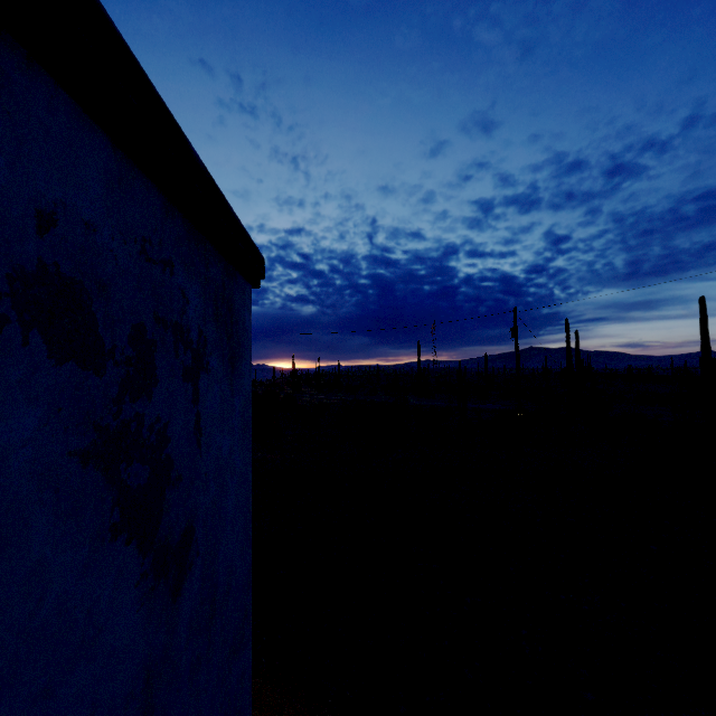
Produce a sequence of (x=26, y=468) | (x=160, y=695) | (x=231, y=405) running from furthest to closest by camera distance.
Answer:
(x=231, y=405), (x=160, y=695), (x=26, y=468)

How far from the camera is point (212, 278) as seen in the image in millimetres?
2045

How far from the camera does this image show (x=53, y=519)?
0.91 meters

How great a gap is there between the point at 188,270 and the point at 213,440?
0.94m

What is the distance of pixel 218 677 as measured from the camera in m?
2.06

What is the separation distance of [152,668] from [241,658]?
1.46 metres

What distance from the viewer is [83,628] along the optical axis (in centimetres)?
101

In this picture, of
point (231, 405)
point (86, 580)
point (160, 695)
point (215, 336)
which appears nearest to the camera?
point (86, 580)

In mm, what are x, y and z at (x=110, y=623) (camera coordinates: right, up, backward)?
(-776, -832, -1121)

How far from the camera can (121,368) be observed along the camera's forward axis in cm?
120

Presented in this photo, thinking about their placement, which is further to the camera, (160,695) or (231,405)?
(231,405)

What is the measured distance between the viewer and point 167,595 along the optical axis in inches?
58.3

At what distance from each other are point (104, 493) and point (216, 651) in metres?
1.55

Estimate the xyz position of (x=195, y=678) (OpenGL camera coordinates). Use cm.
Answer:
(-79, -156, -174)

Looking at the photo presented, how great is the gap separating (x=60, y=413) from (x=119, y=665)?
34.7 inches

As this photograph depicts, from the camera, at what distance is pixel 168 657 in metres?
1.48

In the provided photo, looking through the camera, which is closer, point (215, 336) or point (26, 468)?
point (26, 468)

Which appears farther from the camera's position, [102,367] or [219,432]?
[219,432]

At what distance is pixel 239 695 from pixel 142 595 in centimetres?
186

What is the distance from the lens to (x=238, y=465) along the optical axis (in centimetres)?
251

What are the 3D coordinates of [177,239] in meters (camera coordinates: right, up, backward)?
(-0.82, 0.53, -1.62)

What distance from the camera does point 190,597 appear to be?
1704mm

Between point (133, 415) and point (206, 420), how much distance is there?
26.9 inches
